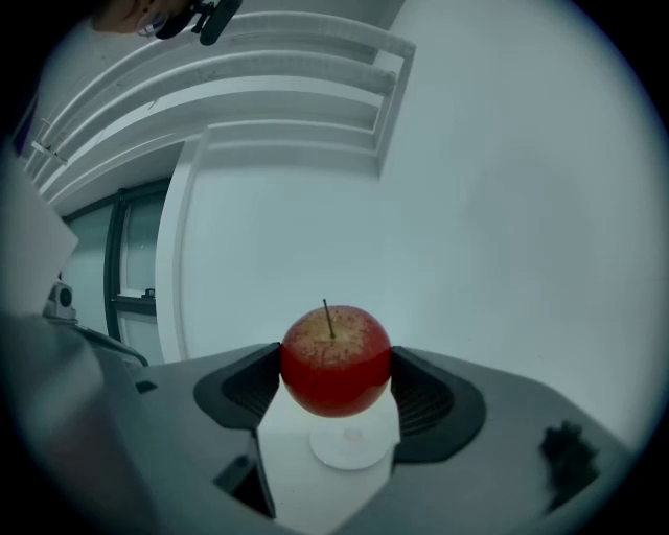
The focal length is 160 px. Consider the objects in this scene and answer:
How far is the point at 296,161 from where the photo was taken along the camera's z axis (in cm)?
64.4

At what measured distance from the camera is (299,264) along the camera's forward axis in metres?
0.625

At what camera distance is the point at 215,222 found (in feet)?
1.817

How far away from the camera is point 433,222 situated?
1.393 ft

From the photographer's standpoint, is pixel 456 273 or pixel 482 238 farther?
pixel 456 273

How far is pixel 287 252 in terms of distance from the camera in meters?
0.617

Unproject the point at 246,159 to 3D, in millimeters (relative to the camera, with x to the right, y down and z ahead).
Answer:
(-417, -498, 591)

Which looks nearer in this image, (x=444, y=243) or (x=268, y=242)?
(x=444, y=243)

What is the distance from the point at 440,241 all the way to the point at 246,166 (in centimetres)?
82.7

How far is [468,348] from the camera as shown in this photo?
29.3 cm

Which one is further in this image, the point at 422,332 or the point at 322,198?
the point at 322,198

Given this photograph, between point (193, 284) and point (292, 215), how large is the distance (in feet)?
1.664

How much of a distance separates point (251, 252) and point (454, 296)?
699 millimetres

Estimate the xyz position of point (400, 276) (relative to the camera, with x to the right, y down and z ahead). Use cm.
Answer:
(25.3, 3.9, 59.1)

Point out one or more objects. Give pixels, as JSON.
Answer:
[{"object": "small white round plate", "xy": [354, 448]}]

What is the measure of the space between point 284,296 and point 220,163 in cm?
69.1

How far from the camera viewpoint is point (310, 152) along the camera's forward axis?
66.3 cm

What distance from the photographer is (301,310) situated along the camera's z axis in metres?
0.617
